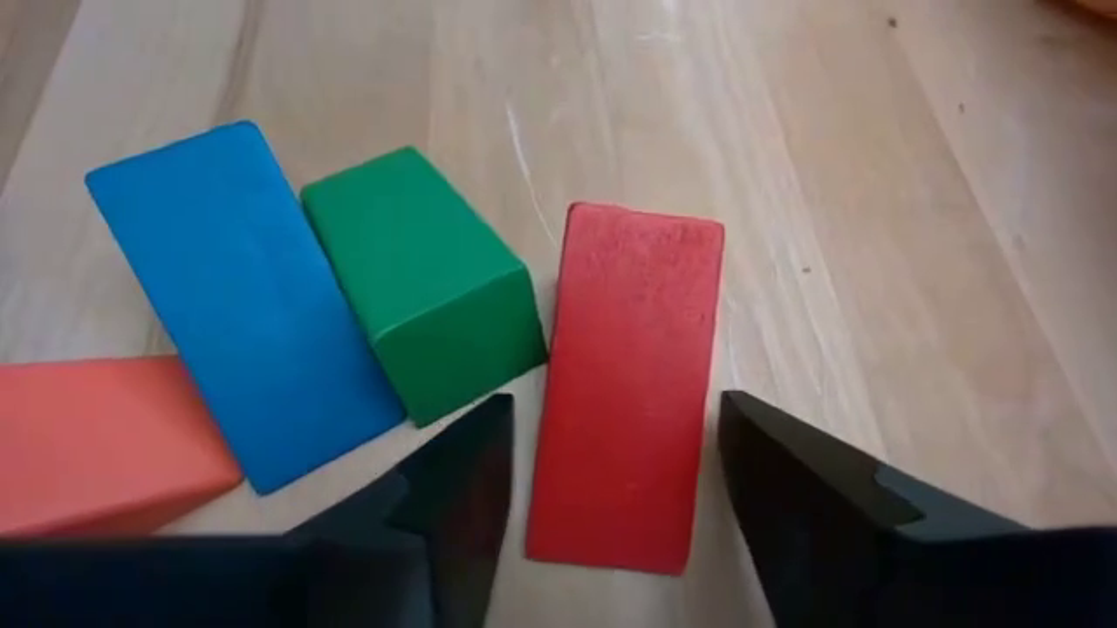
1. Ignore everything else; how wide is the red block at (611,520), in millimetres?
~27 mm
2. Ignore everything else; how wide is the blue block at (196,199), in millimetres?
~27 mm
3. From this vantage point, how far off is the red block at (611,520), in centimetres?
~9.5 cm
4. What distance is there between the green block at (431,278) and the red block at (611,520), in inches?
~2.0 in
